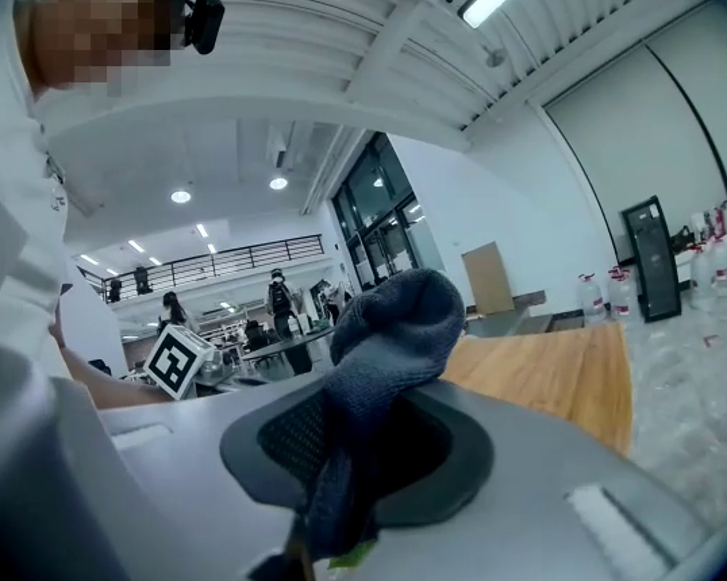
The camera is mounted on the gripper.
i need the depth for the spot at pixel (233, 145)
Round it. Reply in plain English.
The spot at pixel (233, 145) sits about 405 centimetres away.
Would the spot at pixel (257, 289) be more than 1000 centimetres from the camera in this shot?
no
The spot at pixel (535, 391) is how far from the camera? Round it. Reply in plain English.
Somewhere near 47 centimetres.
Give me the range from the camera to the spot at pixel (431, 261). Round it. Reply in plain English.
415 centimetres or so.
